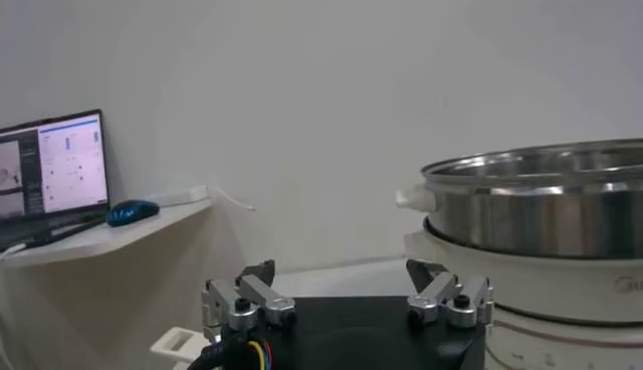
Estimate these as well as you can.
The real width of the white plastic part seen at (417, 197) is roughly 3.0 cm.
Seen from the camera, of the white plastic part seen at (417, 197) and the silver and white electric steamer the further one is the white plastic part.
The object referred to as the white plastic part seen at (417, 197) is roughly 4.5 cm long.
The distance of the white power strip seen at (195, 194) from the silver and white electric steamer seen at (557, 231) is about 61.4 cm.
